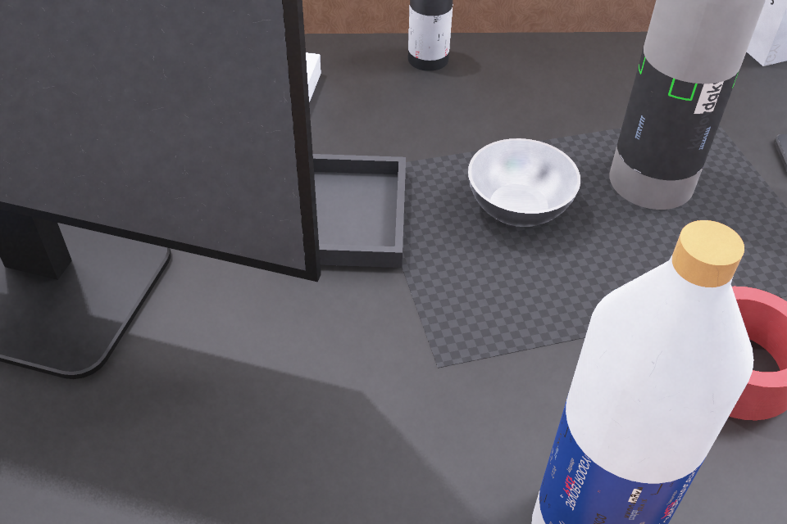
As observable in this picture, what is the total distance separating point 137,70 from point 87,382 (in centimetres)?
29.4

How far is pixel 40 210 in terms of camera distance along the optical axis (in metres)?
0.697

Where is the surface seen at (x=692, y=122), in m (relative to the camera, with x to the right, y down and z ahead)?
(0.276, -0.129, 0.791)

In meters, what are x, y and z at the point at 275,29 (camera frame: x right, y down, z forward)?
(-0.069, -0.137, 0.503)

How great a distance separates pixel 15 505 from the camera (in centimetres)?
64.5

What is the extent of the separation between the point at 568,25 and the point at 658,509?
0.904 m

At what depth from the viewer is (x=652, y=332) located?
433mm

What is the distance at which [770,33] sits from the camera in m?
1.023

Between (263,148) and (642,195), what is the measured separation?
44.6 cm

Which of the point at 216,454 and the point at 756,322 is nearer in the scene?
the point at 216,454

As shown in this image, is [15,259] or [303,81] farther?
[15,259]

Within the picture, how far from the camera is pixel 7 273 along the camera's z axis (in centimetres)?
78.8

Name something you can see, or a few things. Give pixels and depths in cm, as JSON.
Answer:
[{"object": "bowl", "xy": [523, 181], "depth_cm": 88.9}]

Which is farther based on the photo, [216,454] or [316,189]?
[316,189]

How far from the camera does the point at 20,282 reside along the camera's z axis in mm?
781

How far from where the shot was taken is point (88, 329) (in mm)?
746

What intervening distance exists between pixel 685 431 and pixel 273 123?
12.29 inches

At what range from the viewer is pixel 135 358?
2.424 feet
